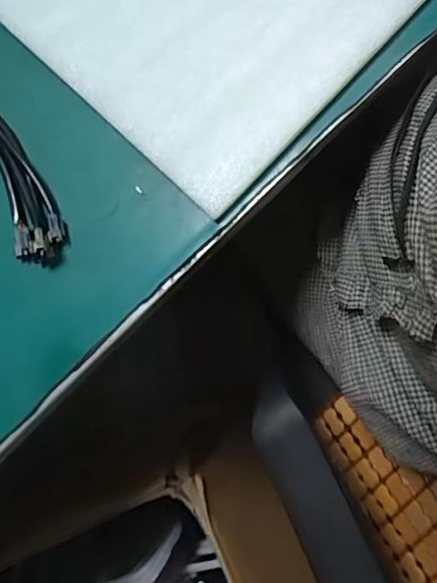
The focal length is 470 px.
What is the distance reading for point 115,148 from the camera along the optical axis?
1.110 feet

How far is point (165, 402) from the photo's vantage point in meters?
0.66

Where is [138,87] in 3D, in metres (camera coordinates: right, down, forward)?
(-0.058, -0.146, 0.332)

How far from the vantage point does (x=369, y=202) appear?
0.37 m

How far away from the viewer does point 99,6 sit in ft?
1.11

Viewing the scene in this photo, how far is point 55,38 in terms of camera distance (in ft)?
1.12

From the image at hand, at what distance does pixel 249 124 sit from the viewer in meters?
0.32

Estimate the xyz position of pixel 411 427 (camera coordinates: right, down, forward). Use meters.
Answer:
(0.160, 0.105, 0.419)

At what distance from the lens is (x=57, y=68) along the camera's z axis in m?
0.34

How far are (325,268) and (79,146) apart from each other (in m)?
0.25

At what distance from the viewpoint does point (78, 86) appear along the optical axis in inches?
13.45

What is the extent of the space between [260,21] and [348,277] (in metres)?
0.24

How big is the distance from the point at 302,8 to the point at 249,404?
1.619 ft

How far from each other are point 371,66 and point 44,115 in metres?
0.24

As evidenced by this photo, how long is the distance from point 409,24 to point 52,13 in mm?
272

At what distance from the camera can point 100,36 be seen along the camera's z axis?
0.34m

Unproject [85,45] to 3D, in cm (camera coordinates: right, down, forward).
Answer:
(-9.9, -18.0, 34.0)
